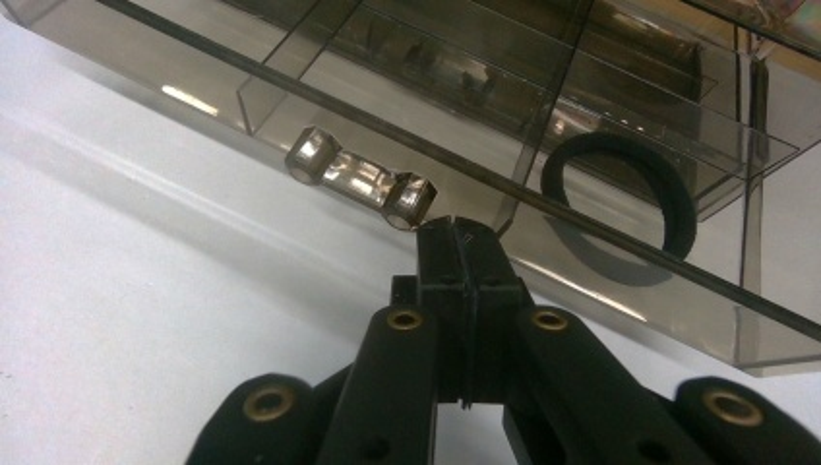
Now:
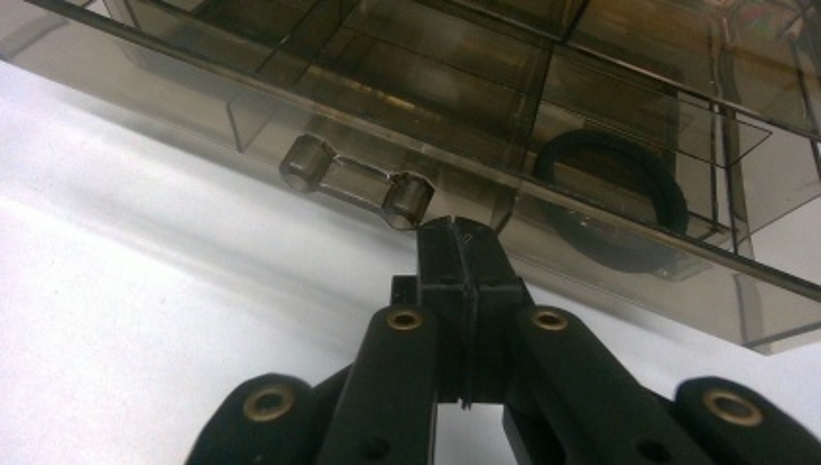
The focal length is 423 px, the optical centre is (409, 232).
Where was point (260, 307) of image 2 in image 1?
[313, 211]
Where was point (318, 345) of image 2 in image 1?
[365, 248]
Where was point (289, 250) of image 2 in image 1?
hidden
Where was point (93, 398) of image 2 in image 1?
[164, 270]
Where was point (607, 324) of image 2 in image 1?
hidden
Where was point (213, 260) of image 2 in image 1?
[271, 168]
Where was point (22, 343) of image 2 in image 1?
[102, 219]
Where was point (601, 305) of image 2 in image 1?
hidden
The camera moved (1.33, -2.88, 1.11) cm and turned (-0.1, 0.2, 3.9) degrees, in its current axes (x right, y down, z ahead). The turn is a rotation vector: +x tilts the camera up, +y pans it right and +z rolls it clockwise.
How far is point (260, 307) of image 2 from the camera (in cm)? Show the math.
Match in image 1: (313, 211)
Lens distortion: small
With the camera's turn undone = (313, 211) rotated by (0.1, -0.2, -3.9) degrees = (310, 217)
Shift in y = 217 - 307 = -90 px
Pixels from centre = 217 - 232 = -15 px
Depth = (focal length * move down - pixels from centre * move ahead) / shift = (423 * (-2.88) - (-15) * 1.11) / (-90) = (-1218.24 - (-16.65)) / (-90) = -1201.59 / (-90) = 13.4 cm
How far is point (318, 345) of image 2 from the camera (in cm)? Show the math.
Match in image 1: (365, 248)
Lens distortion: small
With the camera's turn undone = (365, 248) rotated by (0.1, -0.2, -3.9) degrees = (365, 250)
Shift in y = 250 - 345 = -95 px
Pixels from centre = 250 - 232 = 18 px
Depth = (focal length * move down - pixels from centre * move ahead) / shift = (423 * (-2.88) - 18 * 1.11) / (-95) = (-1218.24 - 19.98) / (-95) = -1238.22 / (-95) = 13.0 cm
